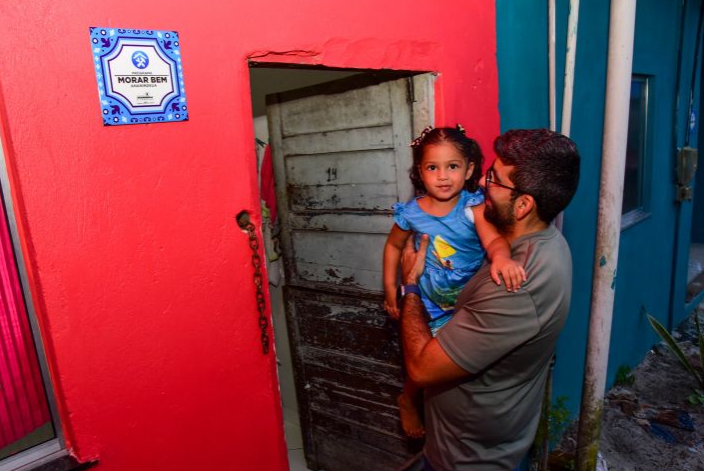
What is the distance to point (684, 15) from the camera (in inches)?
205

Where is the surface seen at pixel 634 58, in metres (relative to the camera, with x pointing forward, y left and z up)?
(4.34, -2.43, 1.52)

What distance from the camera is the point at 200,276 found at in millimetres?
1684

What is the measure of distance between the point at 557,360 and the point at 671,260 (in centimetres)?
294

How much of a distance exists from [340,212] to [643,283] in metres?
3.72

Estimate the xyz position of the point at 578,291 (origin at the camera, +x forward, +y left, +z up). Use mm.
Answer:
(4104, -1852, -458)

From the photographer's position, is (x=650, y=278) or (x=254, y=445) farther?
(x=650, y=278)

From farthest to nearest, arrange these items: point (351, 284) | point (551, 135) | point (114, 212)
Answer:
point (351, 284), point (551, 135), point (114, 212)

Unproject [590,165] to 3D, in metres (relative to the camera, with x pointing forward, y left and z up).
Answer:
(3.99, -1.89, 0.55)

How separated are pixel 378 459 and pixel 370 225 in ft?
5.44

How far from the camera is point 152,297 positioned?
62.3 inches

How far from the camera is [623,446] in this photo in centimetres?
412

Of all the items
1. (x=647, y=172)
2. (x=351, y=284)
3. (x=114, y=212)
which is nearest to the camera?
(x=114, y=212)

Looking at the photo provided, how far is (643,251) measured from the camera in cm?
508

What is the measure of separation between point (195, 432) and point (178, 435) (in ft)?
0.20

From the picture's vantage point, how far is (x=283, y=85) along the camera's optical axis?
3.61m

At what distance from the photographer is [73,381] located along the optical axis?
144 cm

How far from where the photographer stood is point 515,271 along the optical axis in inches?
65.6

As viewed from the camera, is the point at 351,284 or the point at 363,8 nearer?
the point at 363,8

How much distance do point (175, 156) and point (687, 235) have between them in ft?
21.5

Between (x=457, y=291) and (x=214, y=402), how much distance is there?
3.92ft

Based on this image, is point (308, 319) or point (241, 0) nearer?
point (241, 0)

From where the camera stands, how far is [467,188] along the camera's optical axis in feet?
8.03
